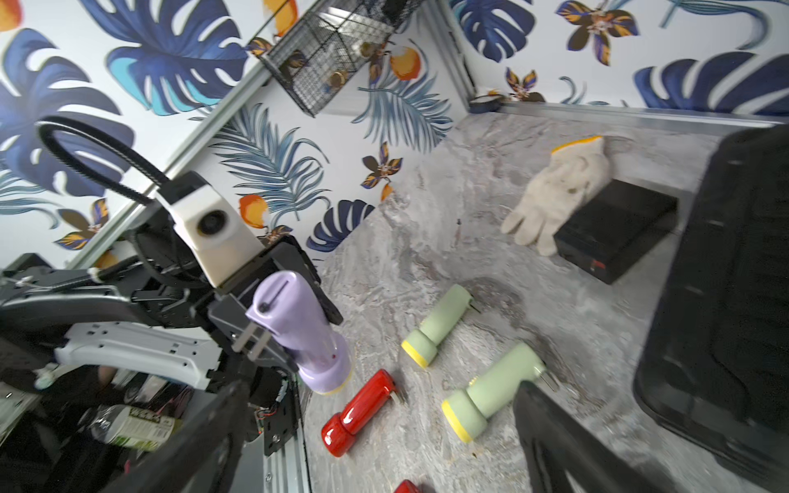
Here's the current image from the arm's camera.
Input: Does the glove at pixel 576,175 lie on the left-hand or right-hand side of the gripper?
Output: right
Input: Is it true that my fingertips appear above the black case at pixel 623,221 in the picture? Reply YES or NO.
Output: NO
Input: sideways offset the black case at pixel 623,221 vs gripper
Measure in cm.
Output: 27.2 centimeters to the right
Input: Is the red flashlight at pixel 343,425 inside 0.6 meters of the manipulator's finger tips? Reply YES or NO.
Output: YES
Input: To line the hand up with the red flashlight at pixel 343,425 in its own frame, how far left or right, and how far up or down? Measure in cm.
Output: 5.6 centimeters to the left, 30.2 centimeters down
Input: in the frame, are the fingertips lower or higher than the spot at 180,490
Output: higher
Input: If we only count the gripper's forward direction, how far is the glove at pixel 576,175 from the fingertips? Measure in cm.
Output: 34.7 centimeters
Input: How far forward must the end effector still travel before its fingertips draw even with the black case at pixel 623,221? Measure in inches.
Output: 9.0 inches
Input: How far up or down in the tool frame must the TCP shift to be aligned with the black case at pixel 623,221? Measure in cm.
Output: 3.3 centimeters down
